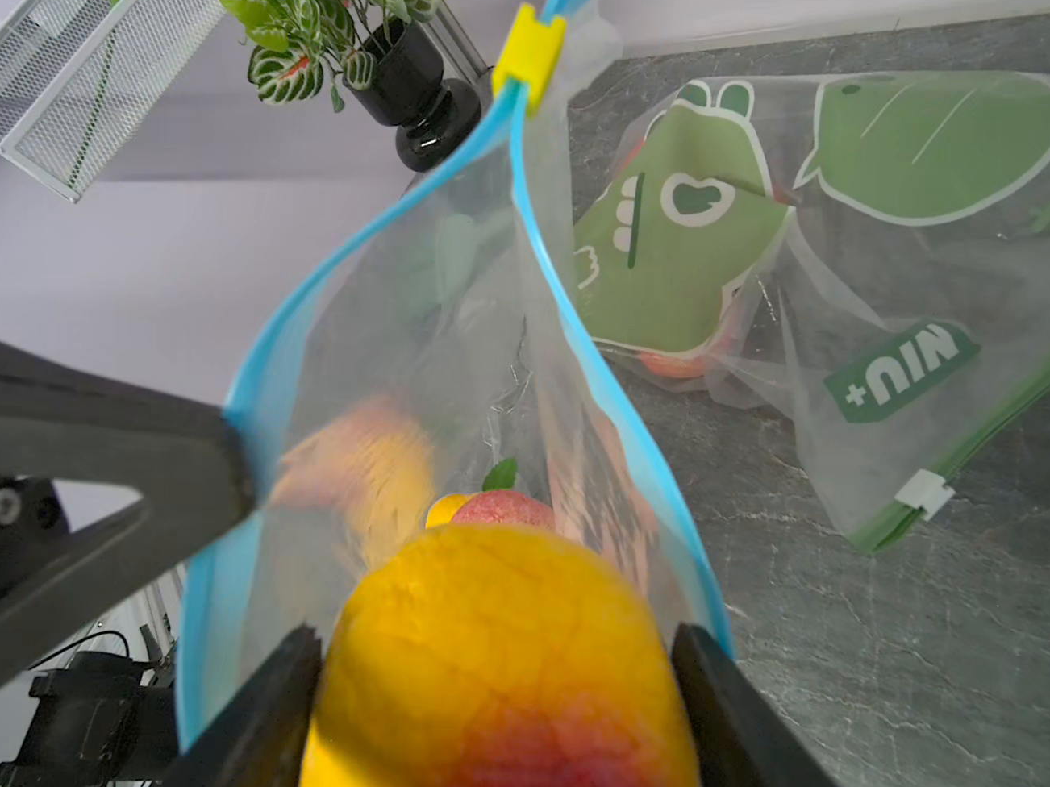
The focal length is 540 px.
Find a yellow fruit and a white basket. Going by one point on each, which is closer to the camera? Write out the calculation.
Yellow fruit: at (499, 729), depth ≈ 6.6 cm
White basket: at (64, 81), depth ≈ 42.8 cm
Compare the depths: 6.6 < 42.8
Answer: yellow fruit
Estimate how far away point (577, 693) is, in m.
0.069
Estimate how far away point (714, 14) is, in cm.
52.2
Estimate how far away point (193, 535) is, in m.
0.083
